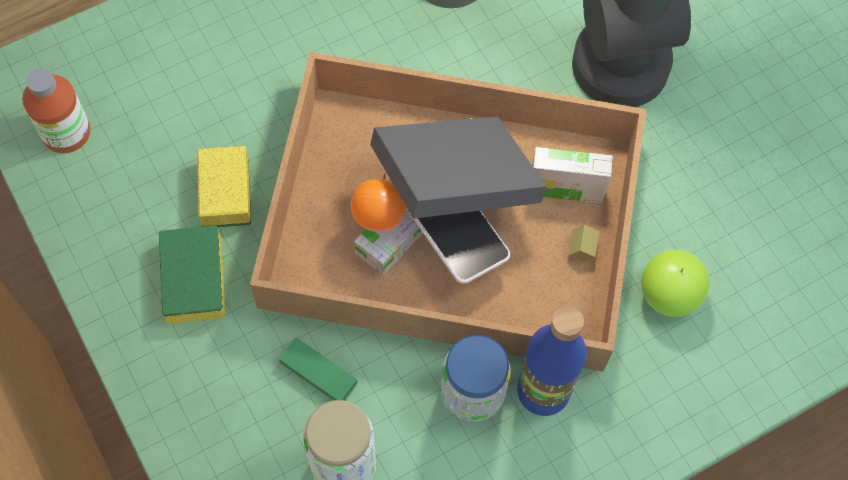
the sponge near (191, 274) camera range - 1.5 m
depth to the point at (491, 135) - 1.5 m
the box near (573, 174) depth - 1.5 m
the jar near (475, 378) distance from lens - 1.4 m
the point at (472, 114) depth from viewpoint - 1.6 m
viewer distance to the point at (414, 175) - 1.4 m
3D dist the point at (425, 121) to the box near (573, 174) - 0.2 m
